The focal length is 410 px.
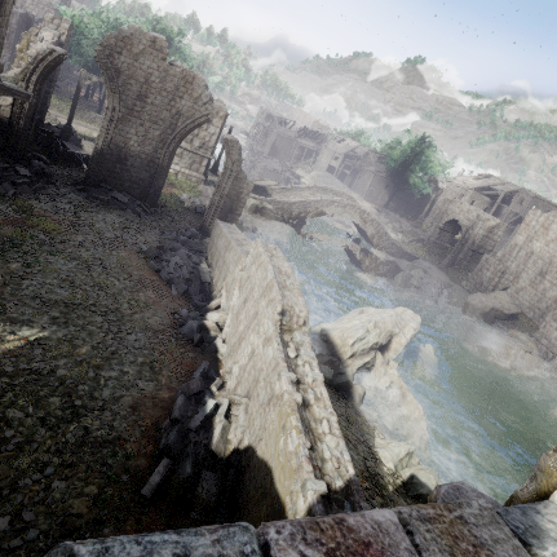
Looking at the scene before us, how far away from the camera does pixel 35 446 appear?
23.7 feet

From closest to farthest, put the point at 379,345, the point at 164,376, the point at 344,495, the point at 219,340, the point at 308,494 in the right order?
the point at 308,494 → the point at 344,495 → the point at 164,376 → the point at 219,340 → the point at 379,345

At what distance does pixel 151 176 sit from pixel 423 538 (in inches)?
809

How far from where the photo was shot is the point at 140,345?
1059 centimetres

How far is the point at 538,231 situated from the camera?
119ft

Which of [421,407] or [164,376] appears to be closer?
[164,376]

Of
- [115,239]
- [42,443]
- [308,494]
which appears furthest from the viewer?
[115,239]

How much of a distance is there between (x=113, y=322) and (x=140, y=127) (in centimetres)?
1139

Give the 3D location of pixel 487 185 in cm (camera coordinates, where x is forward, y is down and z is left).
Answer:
(5270, -1249, -2799)

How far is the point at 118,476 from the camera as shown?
7.33 metres

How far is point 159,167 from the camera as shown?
1973cm

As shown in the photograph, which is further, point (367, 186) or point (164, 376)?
point (367, 186)

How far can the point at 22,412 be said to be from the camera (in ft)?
25.2

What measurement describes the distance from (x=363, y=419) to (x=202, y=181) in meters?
22.5

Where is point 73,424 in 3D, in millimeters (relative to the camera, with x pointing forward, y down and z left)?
(7873, 2526, 3610)

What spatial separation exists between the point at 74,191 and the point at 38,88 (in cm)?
447

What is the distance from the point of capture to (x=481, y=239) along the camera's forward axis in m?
41.8

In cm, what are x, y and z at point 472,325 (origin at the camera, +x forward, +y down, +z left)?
(3157, 344, -1491)

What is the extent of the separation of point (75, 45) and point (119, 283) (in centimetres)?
4140

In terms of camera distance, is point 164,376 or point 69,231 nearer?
point 164,376

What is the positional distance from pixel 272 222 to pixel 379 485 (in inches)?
999

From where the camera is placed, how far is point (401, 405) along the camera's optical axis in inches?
653

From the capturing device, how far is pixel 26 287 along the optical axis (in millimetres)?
10939
